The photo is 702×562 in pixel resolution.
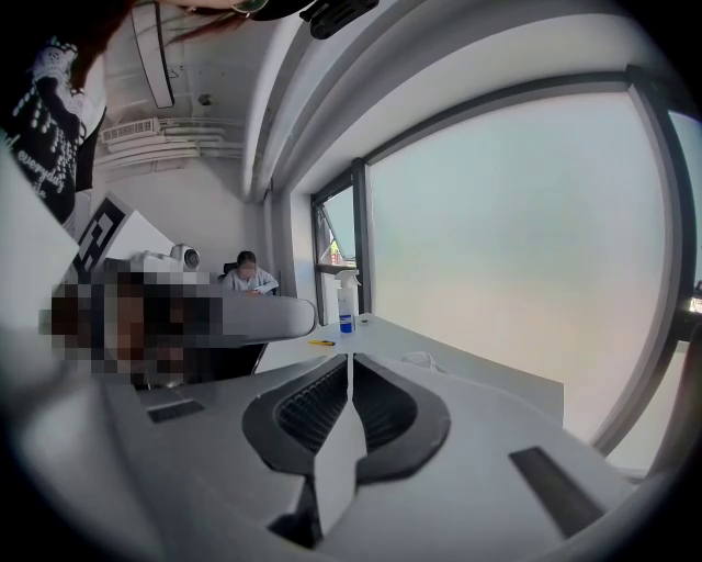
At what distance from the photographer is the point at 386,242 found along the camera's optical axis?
1109 mm

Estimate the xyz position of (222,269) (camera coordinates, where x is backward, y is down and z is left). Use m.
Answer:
(-2.092, -0.112, 1.947)

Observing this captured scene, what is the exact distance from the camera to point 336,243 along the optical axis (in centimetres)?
182.6

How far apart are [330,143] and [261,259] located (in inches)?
81.55

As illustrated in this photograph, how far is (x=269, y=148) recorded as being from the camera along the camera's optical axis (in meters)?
1.060

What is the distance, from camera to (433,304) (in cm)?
87.6

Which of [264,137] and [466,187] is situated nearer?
[466,187]

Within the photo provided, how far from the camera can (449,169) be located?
0.674 metres

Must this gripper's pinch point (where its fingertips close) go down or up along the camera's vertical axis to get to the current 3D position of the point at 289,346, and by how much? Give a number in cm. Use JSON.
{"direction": "down", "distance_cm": 19.0}

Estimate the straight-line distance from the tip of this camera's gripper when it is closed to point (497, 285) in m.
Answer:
0.796

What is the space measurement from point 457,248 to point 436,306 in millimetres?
339

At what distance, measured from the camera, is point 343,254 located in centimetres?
171.7

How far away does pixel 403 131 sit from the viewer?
0.742m

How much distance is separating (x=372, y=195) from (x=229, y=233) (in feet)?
7.202

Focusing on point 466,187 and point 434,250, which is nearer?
point 466,187

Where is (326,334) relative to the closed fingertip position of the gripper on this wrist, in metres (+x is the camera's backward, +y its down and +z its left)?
(-0.514, 0.169, 0.097)

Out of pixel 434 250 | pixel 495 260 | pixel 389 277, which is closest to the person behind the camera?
pixel 495 260

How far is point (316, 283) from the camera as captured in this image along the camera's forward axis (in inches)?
78.86

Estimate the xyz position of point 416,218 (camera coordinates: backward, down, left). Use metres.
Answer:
(-0.892, -0.333, -0.362)

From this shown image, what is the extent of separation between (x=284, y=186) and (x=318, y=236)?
2.675 feet

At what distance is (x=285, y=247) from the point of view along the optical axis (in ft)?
6.727

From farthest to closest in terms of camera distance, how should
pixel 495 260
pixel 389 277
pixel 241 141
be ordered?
pixel 241 141 → pixel 389 277 → pixel 495 260

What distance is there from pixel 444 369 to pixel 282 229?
7.566 feet

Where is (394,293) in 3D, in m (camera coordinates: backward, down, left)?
(-1.117, 0.114, -0.282)

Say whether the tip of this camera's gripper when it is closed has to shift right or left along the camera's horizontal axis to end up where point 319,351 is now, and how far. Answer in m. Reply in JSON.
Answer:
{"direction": "left", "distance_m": 0.102}

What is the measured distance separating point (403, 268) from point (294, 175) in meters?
1.432

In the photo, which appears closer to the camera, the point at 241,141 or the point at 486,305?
the point at 486,305
